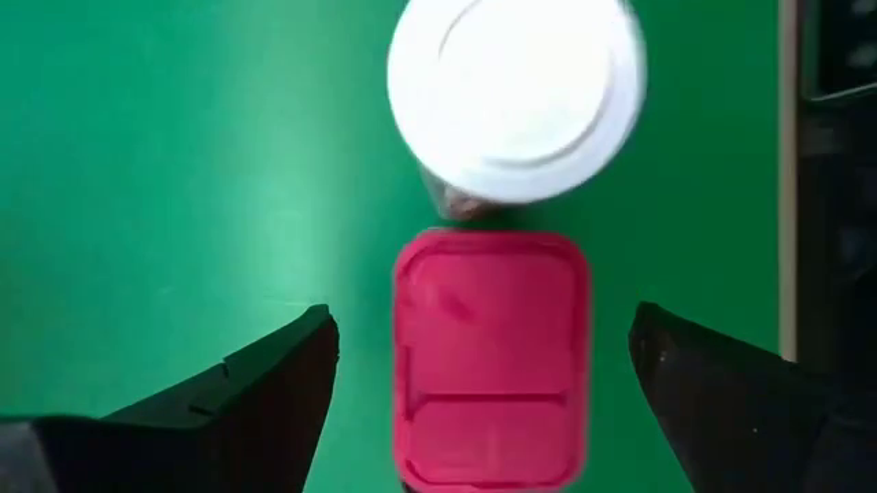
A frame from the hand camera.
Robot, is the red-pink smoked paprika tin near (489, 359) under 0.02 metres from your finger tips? Yes.
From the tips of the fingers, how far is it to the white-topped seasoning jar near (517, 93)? 2.2 inches.
